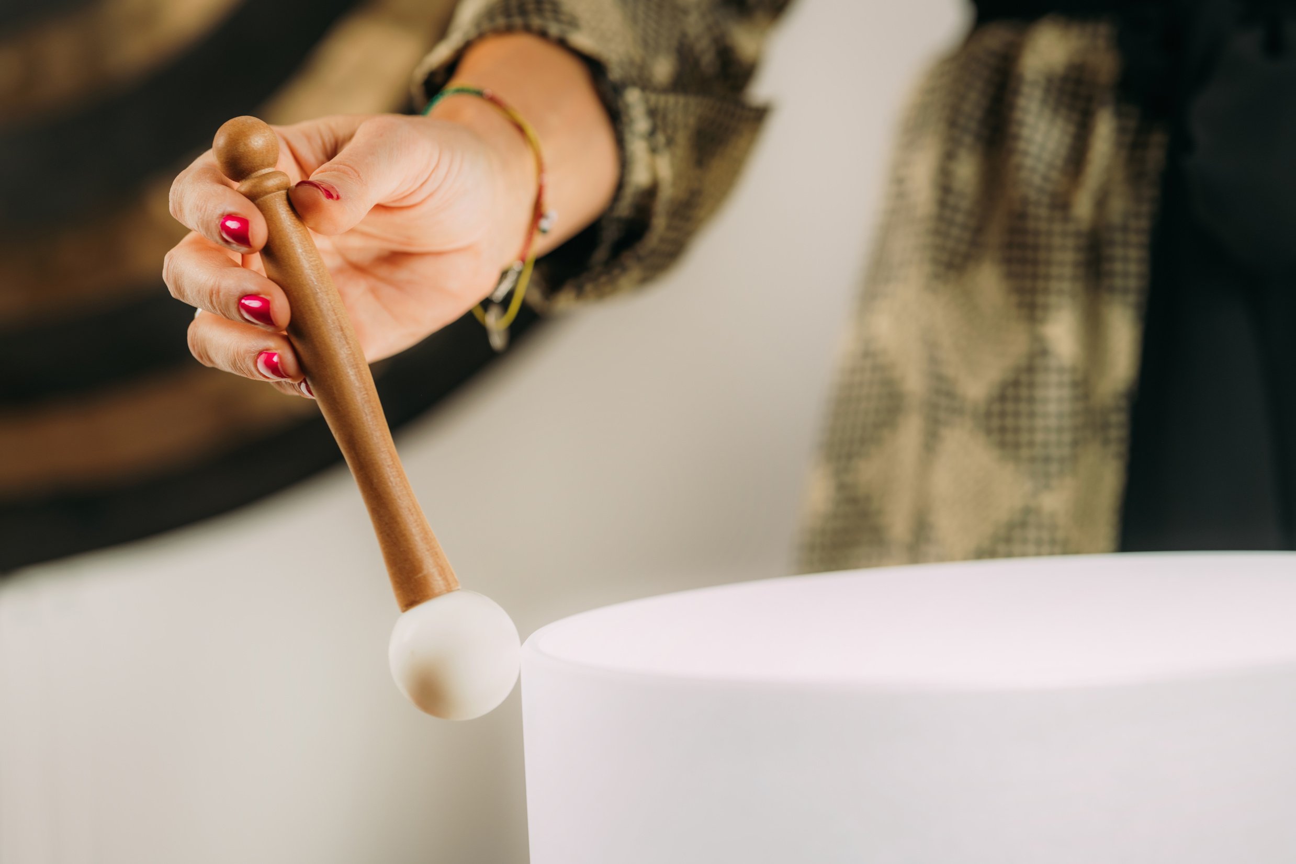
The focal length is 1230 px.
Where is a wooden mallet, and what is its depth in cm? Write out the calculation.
Position in the image: (341, 381)
Edge pixels: (237, 117), (481, 713)
Size in the image = sqrt((481 - 237)^2 + (713 - 117)^2) = 644 px
True size ≈ 23.5 cm
Depth = focal length * true size / size in the image = 1230 * 23.5 / 644 = 44.9 cm
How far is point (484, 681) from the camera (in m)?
0.45
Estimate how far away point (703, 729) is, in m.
0.44
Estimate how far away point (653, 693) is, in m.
0.45
